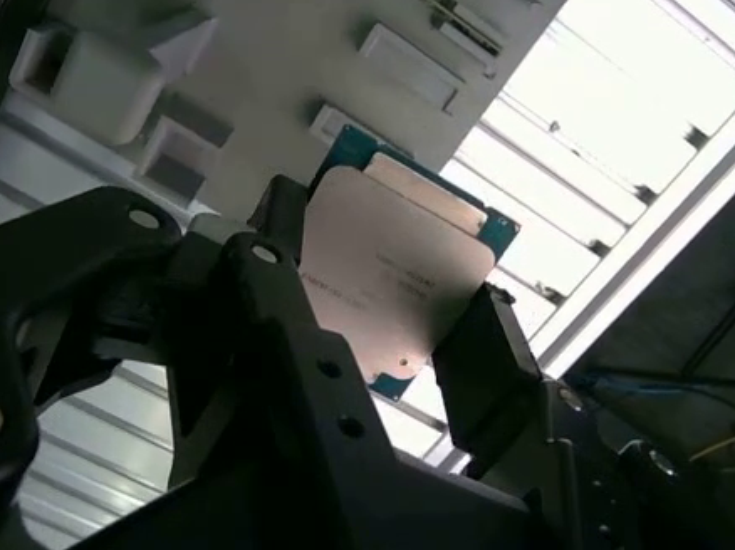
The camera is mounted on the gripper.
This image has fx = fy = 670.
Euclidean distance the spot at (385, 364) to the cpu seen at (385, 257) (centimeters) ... 2.6
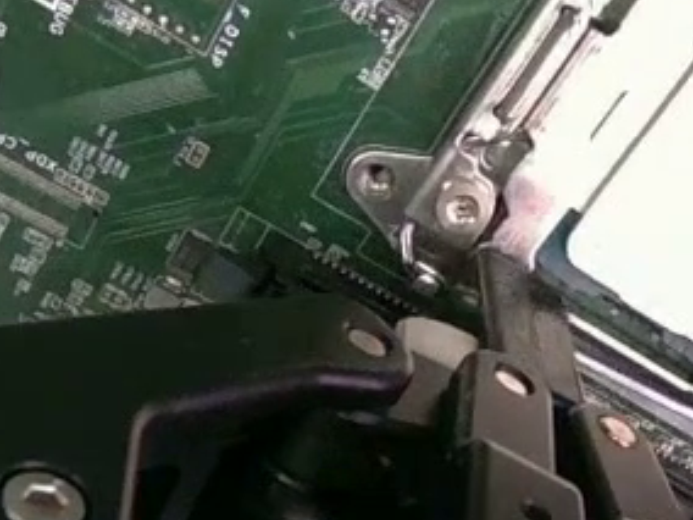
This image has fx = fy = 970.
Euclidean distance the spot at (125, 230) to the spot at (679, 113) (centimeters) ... 8.7
